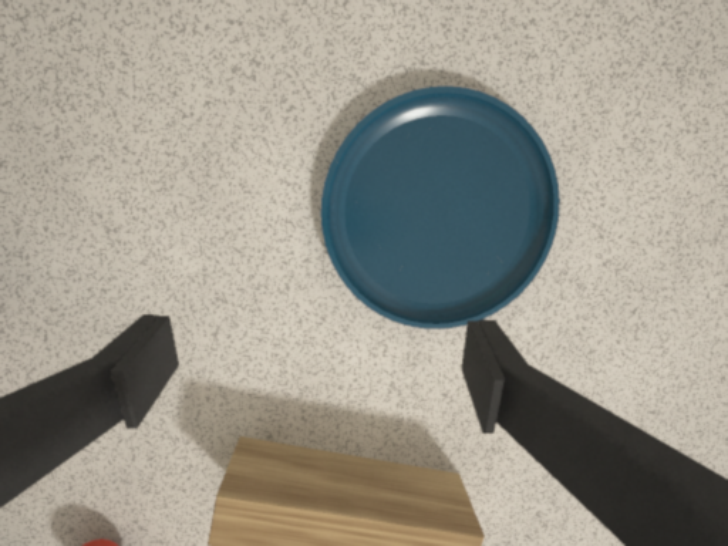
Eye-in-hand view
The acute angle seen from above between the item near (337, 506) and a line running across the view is 13 deg.
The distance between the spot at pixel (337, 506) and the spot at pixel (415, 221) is 180 millimetres.
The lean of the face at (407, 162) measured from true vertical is 90 deg.
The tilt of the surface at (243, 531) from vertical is 90 deg.
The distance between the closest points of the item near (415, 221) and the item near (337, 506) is 107 millimetres.
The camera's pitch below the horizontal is 77 deg.
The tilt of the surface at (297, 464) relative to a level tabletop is 90 deg.
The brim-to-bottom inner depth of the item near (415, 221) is 10 millimetres.
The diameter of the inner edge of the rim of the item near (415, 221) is 140 millimetres.
